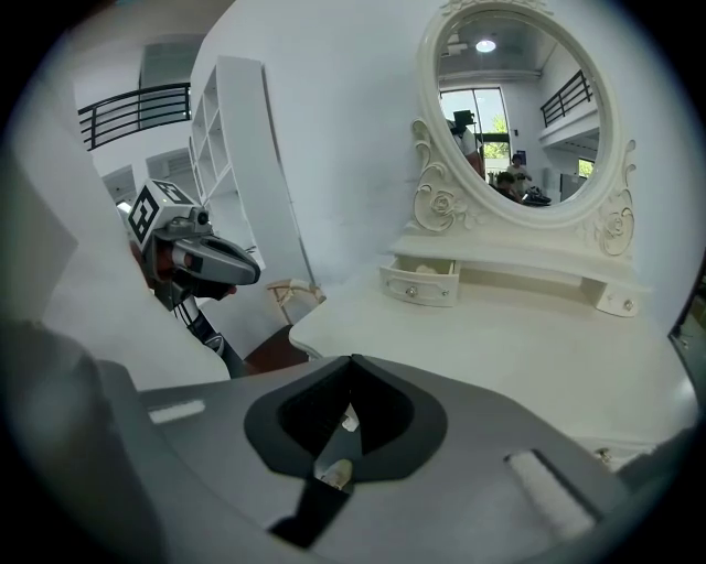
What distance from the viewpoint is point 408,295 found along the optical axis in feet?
1.178

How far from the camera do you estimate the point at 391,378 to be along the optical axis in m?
0.076

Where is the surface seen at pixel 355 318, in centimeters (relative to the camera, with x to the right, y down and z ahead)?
(0.5, 8.9, 36.5)

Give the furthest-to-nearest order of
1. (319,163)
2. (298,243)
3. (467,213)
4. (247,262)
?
(298,243), (319,163), (467,213), (247,262)

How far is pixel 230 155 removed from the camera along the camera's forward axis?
554mm

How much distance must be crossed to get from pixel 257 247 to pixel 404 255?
71.3cm

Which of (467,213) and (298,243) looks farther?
(298,243)

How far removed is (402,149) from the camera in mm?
438

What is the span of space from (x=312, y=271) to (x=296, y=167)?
1.995 ft

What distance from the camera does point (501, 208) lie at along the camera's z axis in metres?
0.321

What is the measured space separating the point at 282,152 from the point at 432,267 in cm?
92.8

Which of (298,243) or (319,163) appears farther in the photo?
(298,243)

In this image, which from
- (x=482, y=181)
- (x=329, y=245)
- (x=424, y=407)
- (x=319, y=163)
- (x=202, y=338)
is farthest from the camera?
(x=202, y=338)

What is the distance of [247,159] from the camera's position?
0.623m

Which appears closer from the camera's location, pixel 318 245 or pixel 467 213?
pixel 467 213

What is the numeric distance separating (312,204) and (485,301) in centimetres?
80.3

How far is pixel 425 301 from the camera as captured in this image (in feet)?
1.146

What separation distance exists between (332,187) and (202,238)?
0.612m

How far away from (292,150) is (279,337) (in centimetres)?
99.1

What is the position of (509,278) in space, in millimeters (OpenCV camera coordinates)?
(433, -3, 364)

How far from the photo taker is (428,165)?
382mm

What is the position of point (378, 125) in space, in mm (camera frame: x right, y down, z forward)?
(84, -515, 434)

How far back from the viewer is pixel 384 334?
1.026 ft
